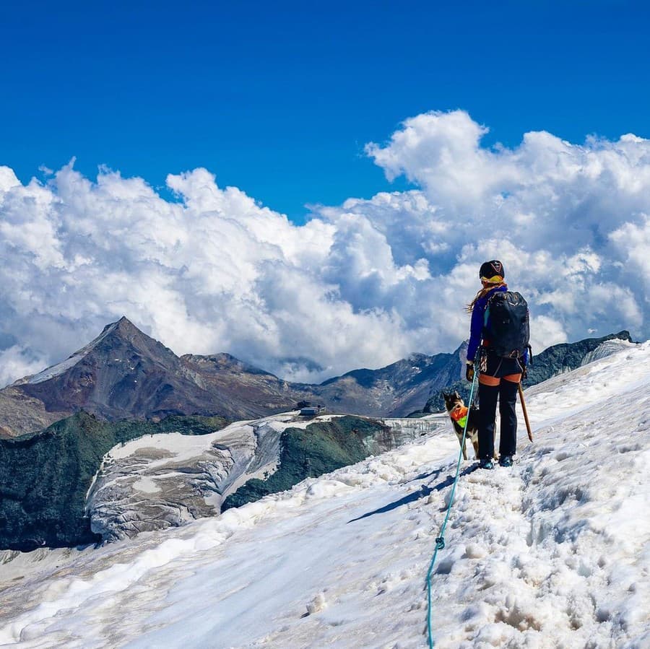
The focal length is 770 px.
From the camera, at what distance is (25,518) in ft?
200

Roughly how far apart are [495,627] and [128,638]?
474 centimetres

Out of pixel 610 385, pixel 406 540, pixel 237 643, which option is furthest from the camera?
pixel 610 385

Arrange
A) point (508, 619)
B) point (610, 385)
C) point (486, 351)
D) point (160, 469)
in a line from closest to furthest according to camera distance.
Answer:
1. point (508, 619)
2. point (486, 351)
3. point (610, 385)
4. point (160, 469)

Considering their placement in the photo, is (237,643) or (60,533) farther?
(60,533)

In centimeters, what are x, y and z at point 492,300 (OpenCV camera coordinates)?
(213, -30, 973)

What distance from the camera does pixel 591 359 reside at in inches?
1922

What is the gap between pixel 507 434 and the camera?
10.0m

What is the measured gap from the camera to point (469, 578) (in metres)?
6.11

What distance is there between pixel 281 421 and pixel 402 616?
192ft

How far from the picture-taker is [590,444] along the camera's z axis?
8969 mm

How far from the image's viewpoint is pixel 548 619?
5.02 metres

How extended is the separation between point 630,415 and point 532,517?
380 cm

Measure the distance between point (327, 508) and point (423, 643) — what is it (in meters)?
7.86

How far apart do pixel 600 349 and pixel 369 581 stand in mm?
44911

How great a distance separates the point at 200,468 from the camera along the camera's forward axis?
56406 millimetres

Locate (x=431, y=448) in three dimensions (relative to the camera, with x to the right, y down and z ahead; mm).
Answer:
(2301, 2683, 16562)

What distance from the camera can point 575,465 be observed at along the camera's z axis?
8.03 metres

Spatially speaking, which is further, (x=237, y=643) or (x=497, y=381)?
(x=497, y=381)

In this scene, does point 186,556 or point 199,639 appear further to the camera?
point 186,556

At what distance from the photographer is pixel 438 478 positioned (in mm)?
11336

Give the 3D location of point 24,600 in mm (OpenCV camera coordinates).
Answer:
(-4183, 3847, 10664)

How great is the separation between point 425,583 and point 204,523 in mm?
8249
